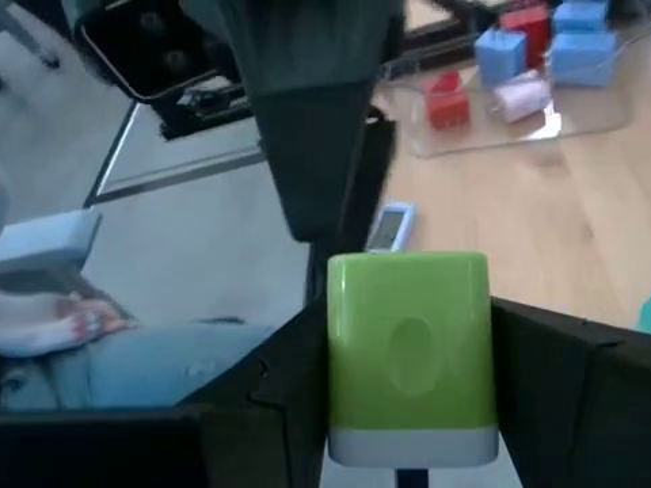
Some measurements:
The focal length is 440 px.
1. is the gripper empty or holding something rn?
holding something
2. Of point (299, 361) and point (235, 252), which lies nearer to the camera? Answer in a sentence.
Of point (235, 252) and point (299, 361), the one nearer the lens is point (299, 361).
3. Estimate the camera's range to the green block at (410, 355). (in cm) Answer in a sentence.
Along the camera's viewing axis, the green block at (410, 355) is 7.9 centimeters out.
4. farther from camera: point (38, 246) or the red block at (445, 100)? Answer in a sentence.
Between point (38, 246) and the red block at (445, 100), the one lying at greater depth is point (38, 246).
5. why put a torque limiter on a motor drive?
It slips or disconnects under overload so the motor and gears don't get damaged.
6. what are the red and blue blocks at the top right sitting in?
They're in a clear plastic tray on the wooden table.
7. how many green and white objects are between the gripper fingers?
just one
